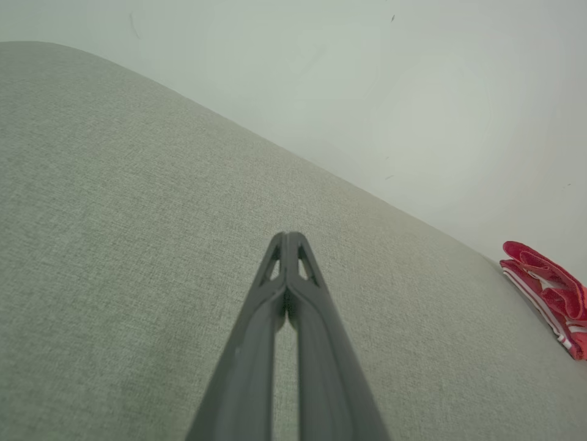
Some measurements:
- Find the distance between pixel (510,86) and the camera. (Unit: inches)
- 22.2 inches
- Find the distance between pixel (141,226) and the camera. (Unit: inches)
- 7.3 inches
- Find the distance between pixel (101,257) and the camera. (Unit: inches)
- 6.3 inches
